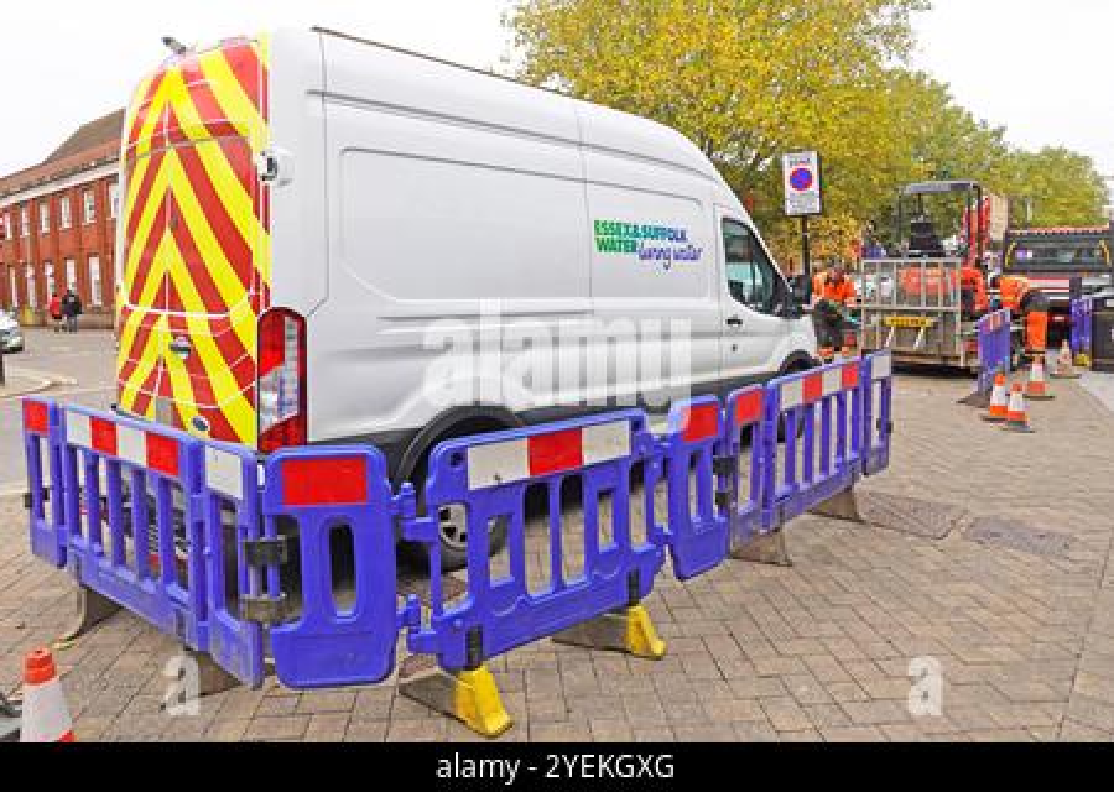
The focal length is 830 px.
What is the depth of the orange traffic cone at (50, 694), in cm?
250.0
